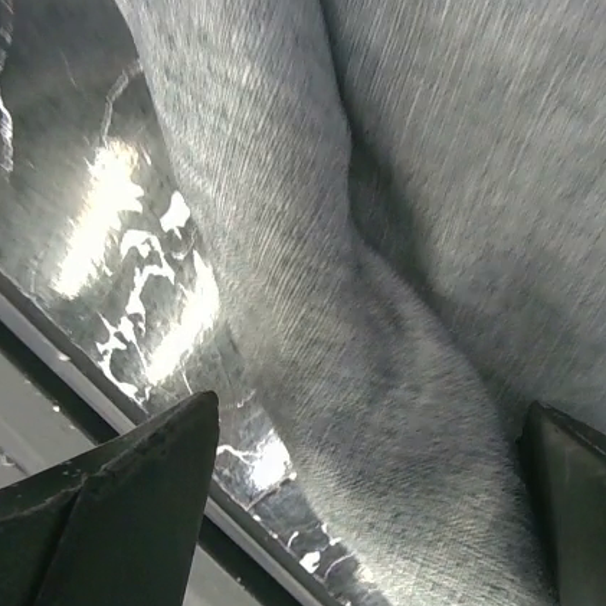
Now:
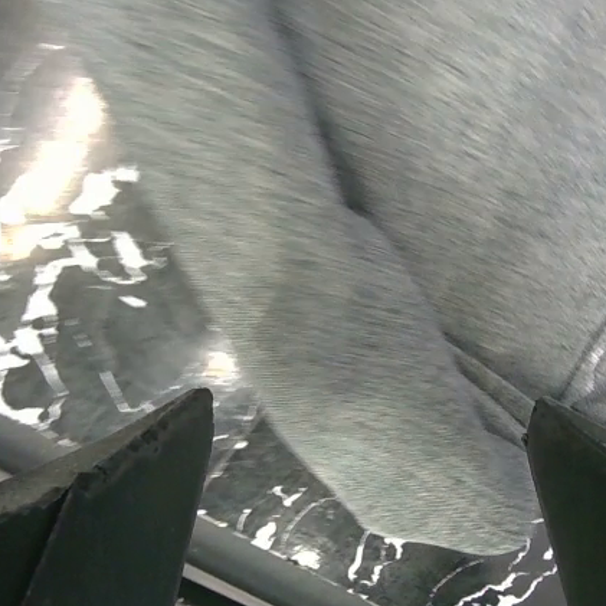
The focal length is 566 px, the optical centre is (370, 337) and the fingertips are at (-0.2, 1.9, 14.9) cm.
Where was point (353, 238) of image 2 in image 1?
[377, 310]
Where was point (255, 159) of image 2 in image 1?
[267, 217]
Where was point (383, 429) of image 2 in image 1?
[402, 529]
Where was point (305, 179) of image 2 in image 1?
[321, 244]
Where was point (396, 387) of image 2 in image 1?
[412, 482]
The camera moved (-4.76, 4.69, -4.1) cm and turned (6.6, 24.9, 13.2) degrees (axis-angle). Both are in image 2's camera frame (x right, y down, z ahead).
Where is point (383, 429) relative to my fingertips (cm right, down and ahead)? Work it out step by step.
In image 1: (402, 529)
Lens distortion: small
With the camera's turn undone = (402, 529) rotated by (-6.6, -24.9, -13.2) degrees = (201, 635)
Shift in y = 635 - 429 = 206 px
Pixels from centre = 635 - 337 = 298 px
Depth = (focal length * move down - pixels from centre * move ahead) / shift = (566 * 4.69 - 298 * (-4.1)) / 206 = (2654.54 - (-1221.8)) / 206 = 3876.34 / 206 = 18.8 cm
Right of the camera = (x - centre x) * depth / focal length = (383 - 370) * 18.8 / 566 = 0.4 cm
Down from the camera = (y - centre y) * depth / focal length = (429 - 337) * 18.8 / 566 = 3.1 cm
From the fingertips = (right, down, depth) - fingertips = (0.4, 3.1, 18.8) - (-0.2, 1.9, 14.9) = (0.6, 1.2, 3.9) cm
Is that point where the fingertips would close? no
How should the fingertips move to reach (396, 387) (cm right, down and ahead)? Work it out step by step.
In image 1: (412, 482)
Lens distortion: small
With the camera's turn undone = (412, 482) rotated by (-6.6, -24.9, -13.2) degrees = (200, 579)
Shift in x = 200 - 396 = -196 px
Pixels from centre = 200 - 370 = -170 px
Depth = (focal length * move right - pixels from centre * move ahead) / shift = (566 * (-4.76) - (-170) * (-4.1)) / (-196) = (-2694.16 - 697) / (-196) = -3391.16 / (-196) = 17.3 cm
Right of the camera = (x - centre x) * depth / focal length = (396 - 370) * 17.3 / 566 = 0.8 cm
Down from the camera = (y - centre y) * depth / focal length = (387 - 337) * 17.3 / 566 = 1.5 cm
From the fingertips = (right, down, depth) - fingertips = (0.8, 1.5, 17.3) - (-0.2, 1.9, 14.9) = (1.0, -0.4, 2.4) cm
Is that point where the fingertips would close? no
